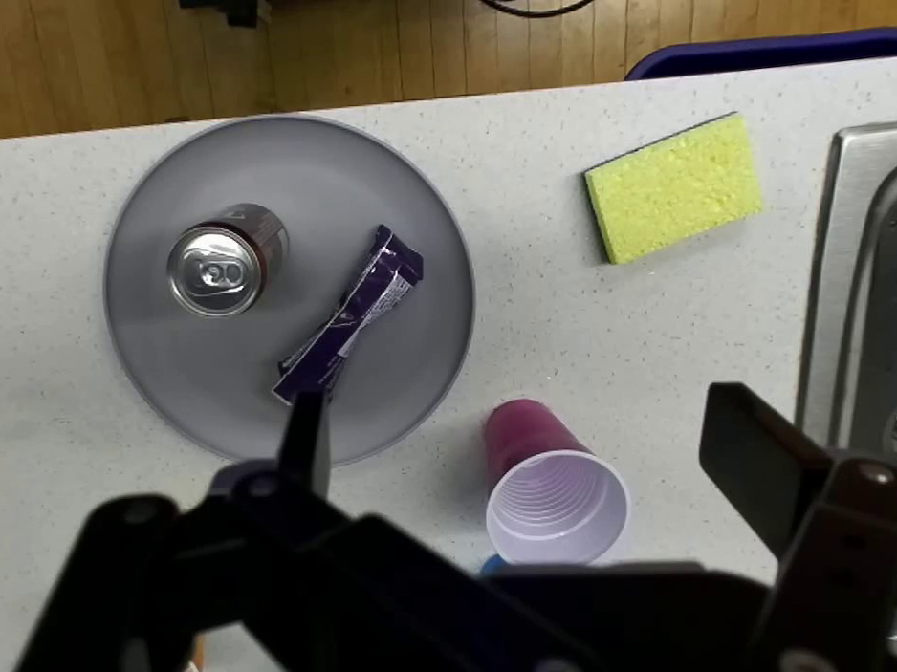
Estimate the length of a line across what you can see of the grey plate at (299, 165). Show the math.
True size ~ 26.3 cm
Opposite edges: (105, 280), (474, 297)
Size in pixels = sqrt((474 - 105)**2 + (297 - 280)**2) = 369 px
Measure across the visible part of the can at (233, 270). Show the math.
True size ~ 5.3 cm
Opposite edges: (206, 219), (252, 303)
Size in pixels = sqrt((252 - 206)**2 + (303 - 219)**2) = 96 px
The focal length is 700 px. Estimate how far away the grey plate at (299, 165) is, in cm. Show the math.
Depth = focal length * true size / size in pixels = 700 * 26.3 / 369 = 49.9 cm
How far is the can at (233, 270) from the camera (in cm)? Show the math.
Depth = focal length * true size / size in pixels = 700 * 5.3 / 96 = 38.6 cm
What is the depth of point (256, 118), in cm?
45.5
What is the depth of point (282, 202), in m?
0.489
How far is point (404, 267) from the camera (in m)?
0.487
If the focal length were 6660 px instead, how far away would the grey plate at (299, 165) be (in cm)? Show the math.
Depth = focal length * true size / size in pixels = 6660 * 26.3 / 369 = 474.7 cm
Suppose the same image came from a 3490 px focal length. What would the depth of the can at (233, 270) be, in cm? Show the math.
Depth = focal length * true size / size in pixels = 3490 * 5.3 / 96 = 192.7 cm
